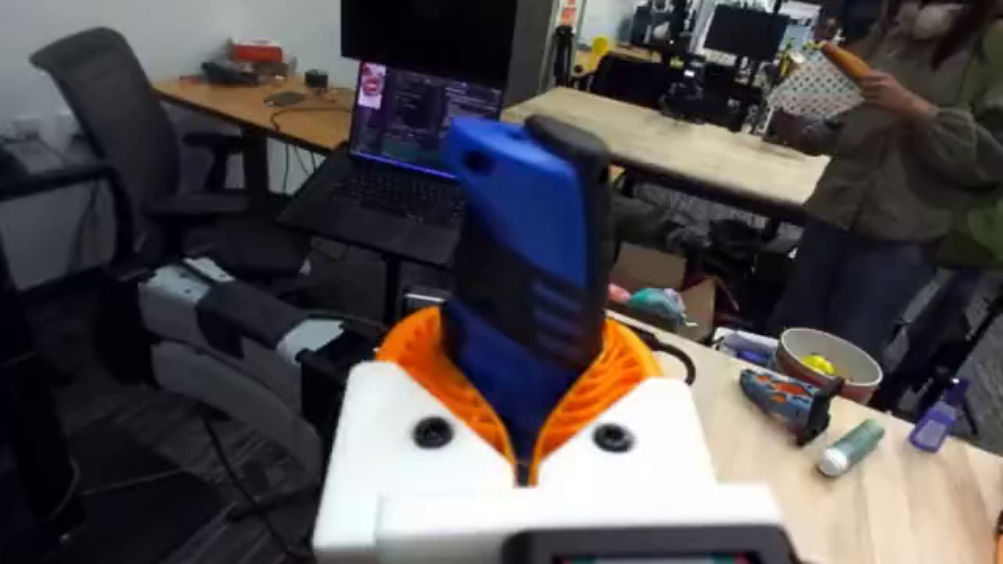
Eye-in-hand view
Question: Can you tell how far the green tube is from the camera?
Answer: That's 686 mm.

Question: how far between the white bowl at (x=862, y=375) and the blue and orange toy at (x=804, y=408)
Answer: They're about 246 mm apart.

